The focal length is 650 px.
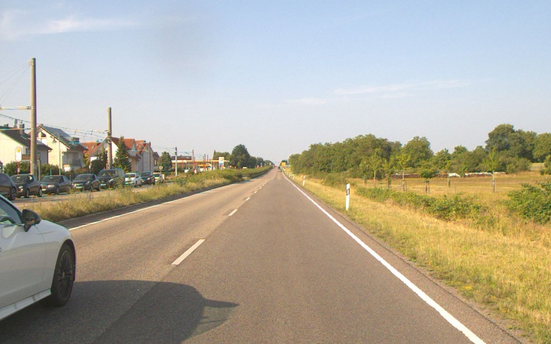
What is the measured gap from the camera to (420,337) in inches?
249

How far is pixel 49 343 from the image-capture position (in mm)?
6056

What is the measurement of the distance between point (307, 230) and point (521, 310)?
1088 cm

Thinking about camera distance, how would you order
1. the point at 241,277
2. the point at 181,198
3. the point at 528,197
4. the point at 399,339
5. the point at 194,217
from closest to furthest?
1. the point at 399,339
2. the point at 241,277
3. the point at 194,217
4. the point at 528,197
5. the point at 181,198

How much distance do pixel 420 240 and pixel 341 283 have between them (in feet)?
21.9

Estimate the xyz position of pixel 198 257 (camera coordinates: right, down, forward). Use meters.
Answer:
(-1.44, 1.53, 12.19)

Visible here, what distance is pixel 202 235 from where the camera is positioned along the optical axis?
54.7 ft

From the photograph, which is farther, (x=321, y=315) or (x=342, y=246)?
(x=342, y=246)

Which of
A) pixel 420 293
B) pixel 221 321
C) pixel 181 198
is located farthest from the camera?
pixel 181 198

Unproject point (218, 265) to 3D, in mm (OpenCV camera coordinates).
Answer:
(-984, 1544, 11351)

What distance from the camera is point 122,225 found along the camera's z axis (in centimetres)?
1947

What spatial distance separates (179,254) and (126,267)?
6.54ft

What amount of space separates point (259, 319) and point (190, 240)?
8392mm

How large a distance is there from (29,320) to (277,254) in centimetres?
702

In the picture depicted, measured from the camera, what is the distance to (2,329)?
18.6ft

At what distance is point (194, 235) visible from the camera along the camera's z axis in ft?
54.1

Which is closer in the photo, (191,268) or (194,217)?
(191,268)

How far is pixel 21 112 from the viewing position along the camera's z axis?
58.1m

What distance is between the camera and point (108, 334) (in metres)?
6.42

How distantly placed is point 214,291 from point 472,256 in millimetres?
6219

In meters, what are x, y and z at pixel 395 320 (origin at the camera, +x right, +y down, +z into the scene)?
(1.31, 1.55, 7.07)

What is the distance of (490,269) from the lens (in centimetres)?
1090
